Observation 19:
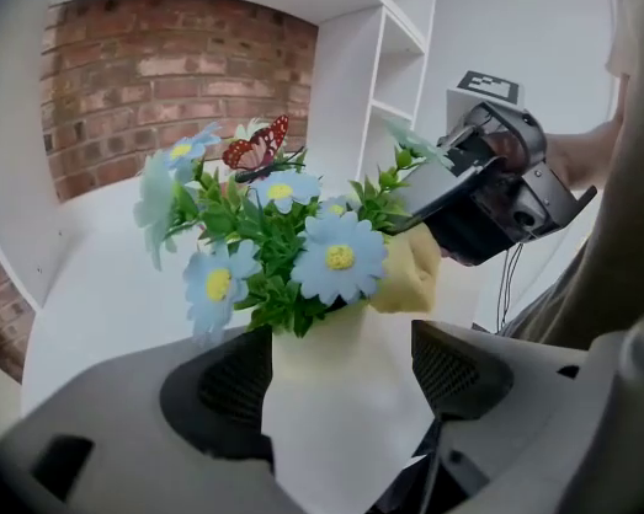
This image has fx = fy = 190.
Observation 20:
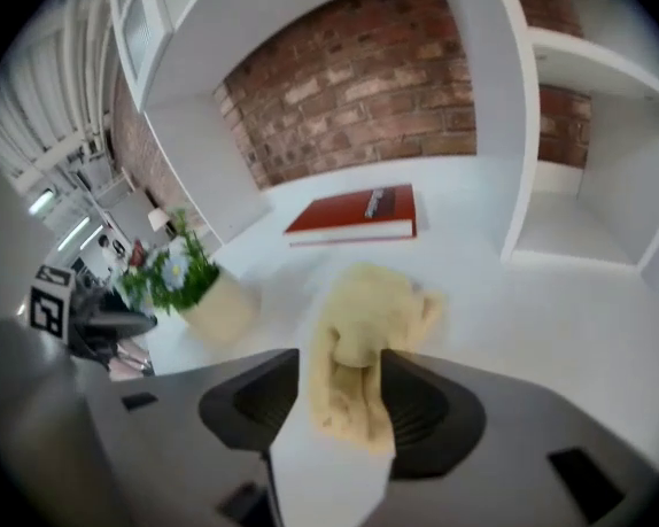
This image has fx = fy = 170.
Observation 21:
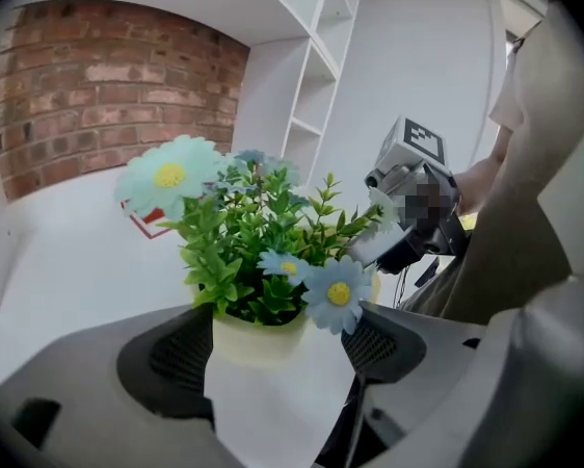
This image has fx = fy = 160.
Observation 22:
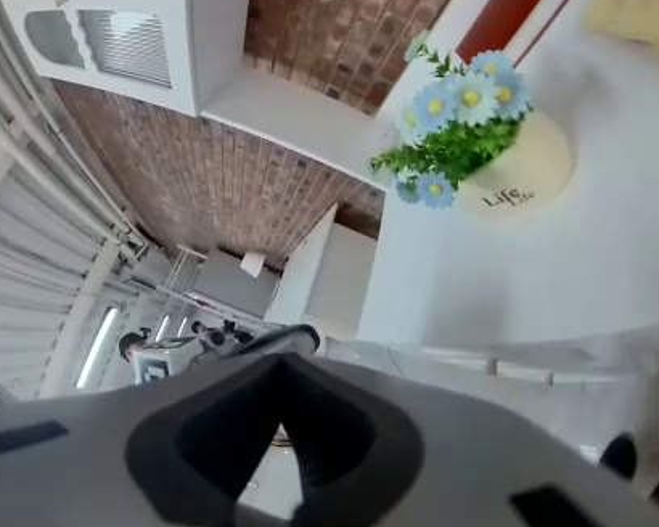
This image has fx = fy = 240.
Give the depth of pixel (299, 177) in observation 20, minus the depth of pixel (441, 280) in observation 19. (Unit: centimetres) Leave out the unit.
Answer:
33.9
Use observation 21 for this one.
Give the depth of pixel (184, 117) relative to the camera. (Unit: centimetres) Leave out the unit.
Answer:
36.8
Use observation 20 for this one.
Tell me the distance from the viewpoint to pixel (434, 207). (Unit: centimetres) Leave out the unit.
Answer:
30.7
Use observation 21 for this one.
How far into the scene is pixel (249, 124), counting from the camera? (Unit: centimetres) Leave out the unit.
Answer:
44.6
